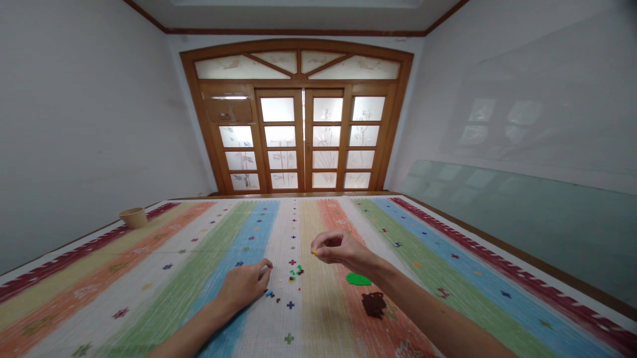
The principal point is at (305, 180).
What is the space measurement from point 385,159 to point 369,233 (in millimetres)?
2194

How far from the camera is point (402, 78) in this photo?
5.869 feet

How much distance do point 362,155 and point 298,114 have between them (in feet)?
3.978

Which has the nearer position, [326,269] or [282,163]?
[326,269]

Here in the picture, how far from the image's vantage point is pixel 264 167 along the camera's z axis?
2.355 m

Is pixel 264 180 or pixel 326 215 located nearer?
pixel 326 215

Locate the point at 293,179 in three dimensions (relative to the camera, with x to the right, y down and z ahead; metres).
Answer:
(-0.195, -0.013, 2.587)

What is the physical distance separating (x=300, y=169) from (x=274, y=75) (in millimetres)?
1547

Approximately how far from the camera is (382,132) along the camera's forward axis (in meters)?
2.192

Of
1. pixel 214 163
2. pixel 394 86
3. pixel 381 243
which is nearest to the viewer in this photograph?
pixel 381 243

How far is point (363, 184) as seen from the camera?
2671 mm

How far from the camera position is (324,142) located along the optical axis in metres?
2.243

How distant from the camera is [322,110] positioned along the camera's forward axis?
80.81 inches

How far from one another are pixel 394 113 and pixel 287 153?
1579 mm

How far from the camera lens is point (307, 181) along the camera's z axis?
2560mm

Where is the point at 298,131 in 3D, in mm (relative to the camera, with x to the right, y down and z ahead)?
(-94, -888, 2129)

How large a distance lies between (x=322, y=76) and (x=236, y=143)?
1.531 metres

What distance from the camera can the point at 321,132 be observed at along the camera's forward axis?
2.156 meters

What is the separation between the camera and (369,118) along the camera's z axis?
2.049m

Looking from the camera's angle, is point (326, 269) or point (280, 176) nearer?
point (326, 269)

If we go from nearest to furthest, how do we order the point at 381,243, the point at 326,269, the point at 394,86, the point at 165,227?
1. the point at 326,269
2. the point at 381,243
3. the point at 165,227
4. the point at 394,86

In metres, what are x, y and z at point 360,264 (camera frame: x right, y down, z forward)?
(0.089, 0.180, 0.248)

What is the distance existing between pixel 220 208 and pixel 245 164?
173.0 cm
